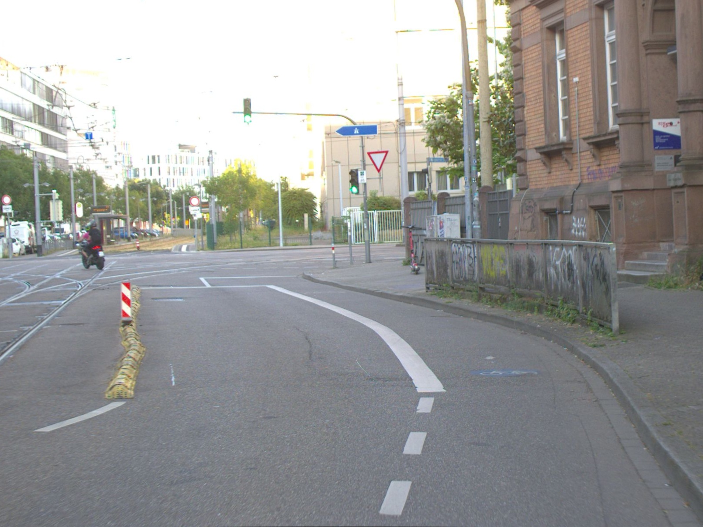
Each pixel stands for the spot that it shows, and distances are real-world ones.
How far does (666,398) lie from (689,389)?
0.40 metres

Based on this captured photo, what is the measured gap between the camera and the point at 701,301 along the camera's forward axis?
2035 cm

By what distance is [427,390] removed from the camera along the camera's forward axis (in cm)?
1379

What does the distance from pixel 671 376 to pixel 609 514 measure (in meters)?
5.46

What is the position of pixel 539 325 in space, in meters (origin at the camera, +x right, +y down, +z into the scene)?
(2.53, 0.84, 20.34)

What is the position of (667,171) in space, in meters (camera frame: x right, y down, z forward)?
(5.19, -1.50, 24.81)

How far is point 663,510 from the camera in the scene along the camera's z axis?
8320 millimetres

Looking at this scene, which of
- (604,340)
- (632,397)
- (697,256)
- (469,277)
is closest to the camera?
(632,397)

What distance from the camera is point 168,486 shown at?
9.03 m

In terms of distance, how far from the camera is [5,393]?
14.3m

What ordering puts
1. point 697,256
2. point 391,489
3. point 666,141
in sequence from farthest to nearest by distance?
point 666,141, point 697,256, point 391,489

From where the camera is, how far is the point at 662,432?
33.5 ft

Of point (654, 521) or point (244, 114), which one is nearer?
point (654, 521)

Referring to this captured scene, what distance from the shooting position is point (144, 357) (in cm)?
1709

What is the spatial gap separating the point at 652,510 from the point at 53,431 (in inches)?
205

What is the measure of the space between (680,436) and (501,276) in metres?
14.6

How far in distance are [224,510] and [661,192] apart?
17.8m

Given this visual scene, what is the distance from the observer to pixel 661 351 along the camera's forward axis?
1570 cm

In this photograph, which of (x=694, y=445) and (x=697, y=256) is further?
(x=697, y=256)

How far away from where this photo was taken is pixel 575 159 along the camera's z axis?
2905 cm

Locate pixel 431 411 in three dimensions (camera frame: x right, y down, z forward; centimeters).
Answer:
(65, 120, 1234)

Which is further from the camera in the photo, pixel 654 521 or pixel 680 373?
pixel 680 373

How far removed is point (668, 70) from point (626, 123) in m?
2.61
